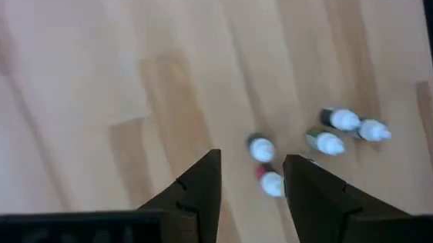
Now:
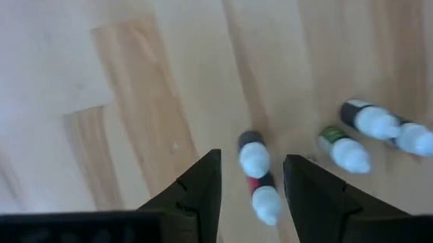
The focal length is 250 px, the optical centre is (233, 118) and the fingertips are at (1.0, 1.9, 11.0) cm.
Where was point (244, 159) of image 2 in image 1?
[253, 150]
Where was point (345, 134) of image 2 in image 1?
[324, 130]
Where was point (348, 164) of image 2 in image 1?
[328, 149]
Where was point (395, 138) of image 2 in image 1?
[358, 129]
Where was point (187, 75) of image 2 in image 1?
[208, 94]
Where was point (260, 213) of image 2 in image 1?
[268, 189]
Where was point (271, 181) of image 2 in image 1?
[273, 168]
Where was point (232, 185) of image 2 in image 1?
[241, 176]
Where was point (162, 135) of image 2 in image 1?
[188, 140]
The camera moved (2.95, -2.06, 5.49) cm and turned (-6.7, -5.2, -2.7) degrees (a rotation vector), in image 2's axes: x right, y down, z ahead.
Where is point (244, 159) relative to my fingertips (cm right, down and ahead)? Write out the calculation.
In image 1: (253, 150)
Lens distortion: small
Corrected for the turn = (253, 150) rotated by (6.7, 5.2, 2.7) degrees = (275, 122)
Disparity in y = 122 - 159 = -37 px
Pixels from centre = 122 - 118 = 4 px
Depth = (focal length × move down - pixels from centre × move ahead) / disparity = (250 × (-2.06) - 4 × 5.49) / (-37) = (-515 - 21.96) / (-37) = -536.96 / (-37) = 14.5 cm
Right of the camera = (x - centre x) × depth / focal length = (244 - 233) × 14.5 / 250 = 0.6 cm
Down from the camera = (y - centre y) × depth / focal length = (159 - 118) × 14.5 / 250 = 2.4 cm
Offset = (right, down, depth) - fingertips = (0.6, 2.4, 14.5) - (1.0, 1.9, 11.0) = (-0.4, 0.5, 3.5) cm
Is that point where the fingertips would close? no
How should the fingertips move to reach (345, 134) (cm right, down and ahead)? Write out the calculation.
In image 1: (324, 130)
Lens distortion: small
Corrected for the turn = (324, 130) rotated by (6.7, 5.2, 2.7) degrees = (351, 106)
Disparity in y = 106 - 134 = -28 px
Pixels from centre = 106 - 118 = -12 px
Depth = (focal length × move down - pixels from centre × move ahead) / disparity = (250 × (-2.06) - (-12) × 5.49) / (-28) = (-515 - (-65.88)) / (-28) = -449.12 / (-28) = 16.0 cm
Right of the camera = (x - centre x) × depth / focal length = (345 - 233) × 16.0 / 250 = 7.2 cm
Down from the camera = (y - centre y) × depth / focal length = (134 - 118) × 16.0 / 250 = 1.0 cm
Offset = (right, down, depth) - fingertips = (7.2, 1.0, 16.0) - (1.0, 1.9, 11.0) = (6.2, -0.9, 5.0) cm
Is that point where the fingertips would close? no
